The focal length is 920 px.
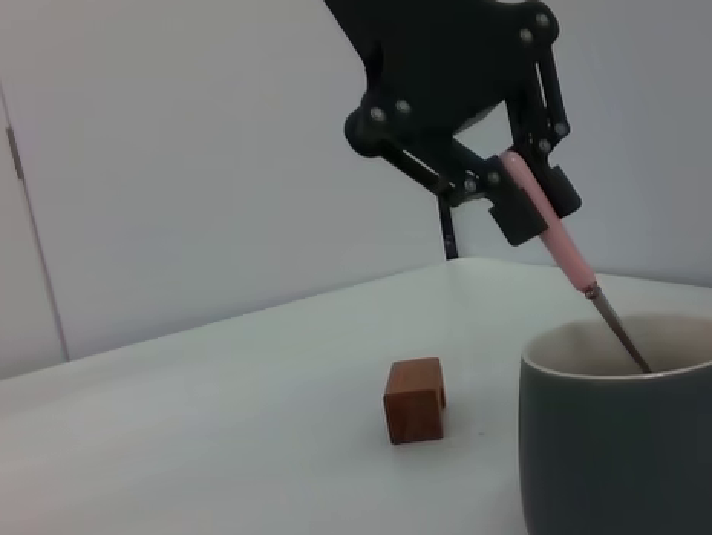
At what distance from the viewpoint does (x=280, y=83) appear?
0.91m

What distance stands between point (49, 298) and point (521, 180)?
1.956 ft

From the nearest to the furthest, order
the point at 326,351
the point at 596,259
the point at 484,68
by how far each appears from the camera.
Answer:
the point at 484,68 → the point at 326,351 → the point at 596,259

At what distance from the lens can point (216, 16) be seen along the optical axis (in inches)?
34.58

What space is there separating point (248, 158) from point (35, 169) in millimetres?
193

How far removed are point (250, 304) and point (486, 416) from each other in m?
0.44

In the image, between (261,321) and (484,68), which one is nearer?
(484,68)

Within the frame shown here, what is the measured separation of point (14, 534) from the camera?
18.88 inches

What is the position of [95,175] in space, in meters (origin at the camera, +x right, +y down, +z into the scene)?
(-0.235, -0.083, 0.854)

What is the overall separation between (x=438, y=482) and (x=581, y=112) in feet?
1.50

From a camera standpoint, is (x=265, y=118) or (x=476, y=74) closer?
(x=476, y=74)

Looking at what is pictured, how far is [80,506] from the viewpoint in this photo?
0.50 m

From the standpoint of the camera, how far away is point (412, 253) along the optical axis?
99.3 centimetres

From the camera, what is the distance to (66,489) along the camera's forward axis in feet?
1.73

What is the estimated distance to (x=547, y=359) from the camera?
13.97 inches

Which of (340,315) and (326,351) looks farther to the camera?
(340,315)

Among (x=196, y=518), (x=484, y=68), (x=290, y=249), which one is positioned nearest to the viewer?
(x=484, y=68)

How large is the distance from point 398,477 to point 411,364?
0.10m

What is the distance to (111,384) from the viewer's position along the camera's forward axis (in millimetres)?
736

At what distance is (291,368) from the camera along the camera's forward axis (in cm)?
69.7

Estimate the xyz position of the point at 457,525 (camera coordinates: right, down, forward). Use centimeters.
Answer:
(4.5, 11.4, 40.6)

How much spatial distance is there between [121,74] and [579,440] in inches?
25.72

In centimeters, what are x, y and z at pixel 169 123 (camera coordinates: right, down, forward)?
(-17.3, -13.3, 87.4)
